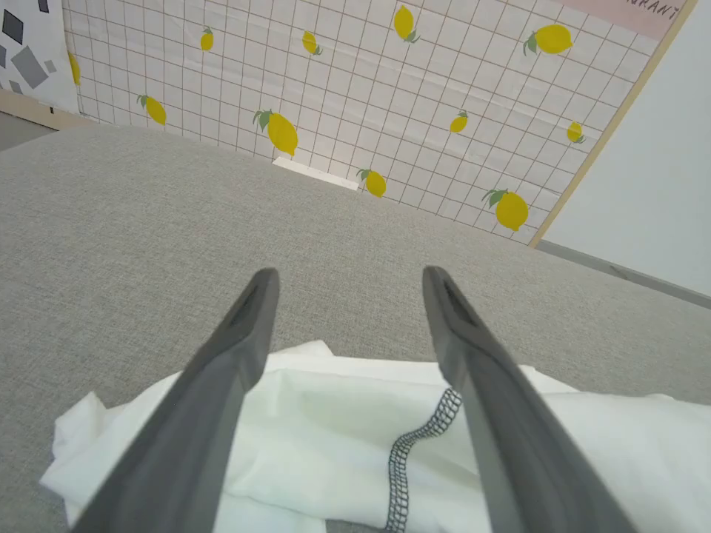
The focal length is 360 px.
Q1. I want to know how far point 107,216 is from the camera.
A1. Approximately 253 millimeters

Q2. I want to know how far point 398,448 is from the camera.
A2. Approximately 161 millimeters

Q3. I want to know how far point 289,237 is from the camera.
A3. Approximately 287 millimeters

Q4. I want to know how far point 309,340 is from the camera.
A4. Approximately 216 millimeters

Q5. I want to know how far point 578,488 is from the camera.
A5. Approximately 55 millimeters

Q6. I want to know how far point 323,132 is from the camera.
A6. Approximately 859 millimeters

